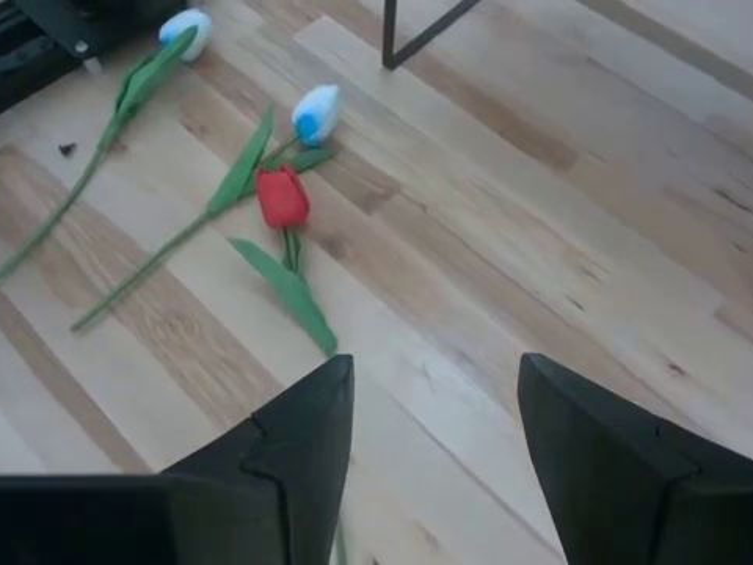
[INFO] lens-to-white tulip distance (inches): 15
